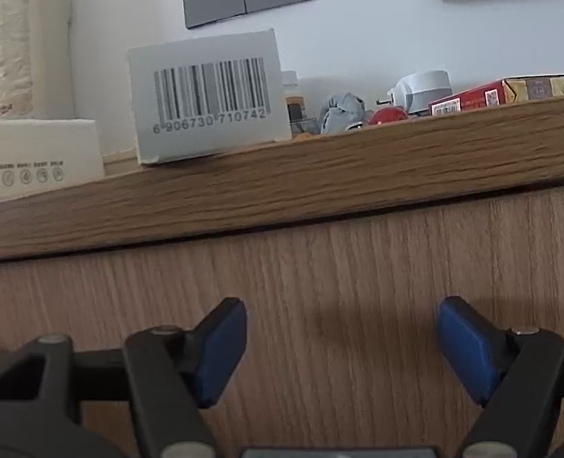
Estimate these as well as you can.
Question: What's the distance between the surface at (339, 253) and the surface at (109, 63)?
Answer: That's roughly 60.8 cm.

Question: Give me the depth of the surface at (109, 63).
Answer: Its depth is about 66.0 cm.

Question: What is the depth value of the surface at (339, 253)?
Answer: It's 16.2 cm away.

